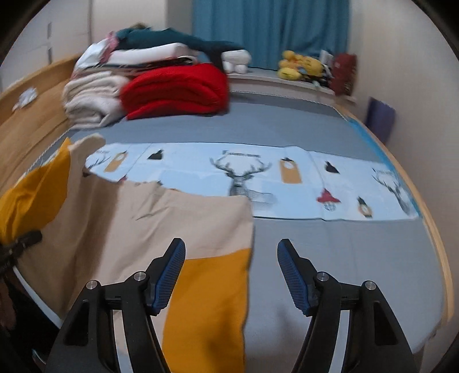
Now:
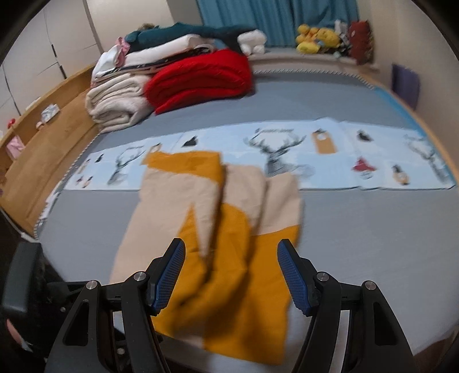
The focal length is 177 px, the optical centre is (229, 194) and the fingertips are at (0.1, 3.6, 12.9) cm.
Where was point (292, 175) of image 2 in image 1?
[249, 200]
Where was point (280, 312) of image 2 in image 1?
[237, 330]
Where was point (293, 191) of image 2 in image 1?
[246, 214]
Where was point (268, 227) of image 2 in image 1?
[218, 250]
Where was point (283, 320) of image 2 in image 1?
[241, 337]
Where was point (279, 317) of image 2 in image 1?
[237, 335]
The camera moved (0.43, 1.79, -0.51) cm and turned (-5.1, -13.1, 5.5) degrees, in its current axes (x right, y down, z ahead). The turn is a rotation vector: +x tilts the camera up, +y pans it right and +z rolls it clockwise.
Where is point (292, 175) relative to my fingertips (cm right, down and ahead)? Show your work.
In image 1: (249, 200)
Lens distortion: small
Corrected for the turn = (249, 200) rotated by (5.1, 13.1, -5.5) degrees = (292, 180)
Parallax in y = 180 - 175 = 5 px, too small to triangulate
Depth ≈ 34.9 cm
Right of the camera ≈ 12.9 cm
Down from the camera ≈ -3.8 cm
From the fingertips = (right, down, depth) - fingertips = (12.9, -3.8, 34.9) - (0.1, 3.6, 12.9) = (12.8, -7.4, 22.0) cm
Between the fingers? no
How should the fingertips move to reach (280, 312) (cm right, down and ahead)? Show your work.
In image 1: (237, 330)
Lens distortion: too large to triangulate
Depth ≈ 20.8 cm
Right of the camera ≈ 7.4 cm
Down from the camera ≈ 17.2 cm
From the fingertips = (right, down, depth) - fingertips = (7.4, 17.2, 20.8) - (0.1, 3.6, 12.9) = (7.3, 13.6, 7.9) cm
Between the fingers? no
